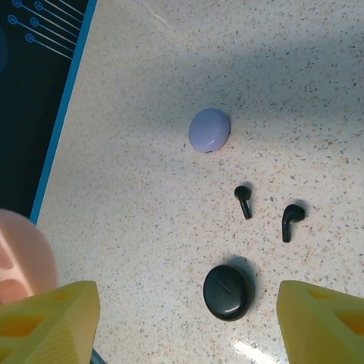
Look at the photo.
Prompt: distance gripper fingertips→the shut lavender case at (209, 130)? In millimeters, please.
Response: 239 mm

Prompt: Report the distance the shut black case at (227, 292) lies ahead of the fingertips along the gripper's heading. In millimeters, please.
Response: 121 mm

Prompt: How far do I shift left or right to line up with the shut black case at (227, 292)? In millimeters, please.
Response: 37 mm right

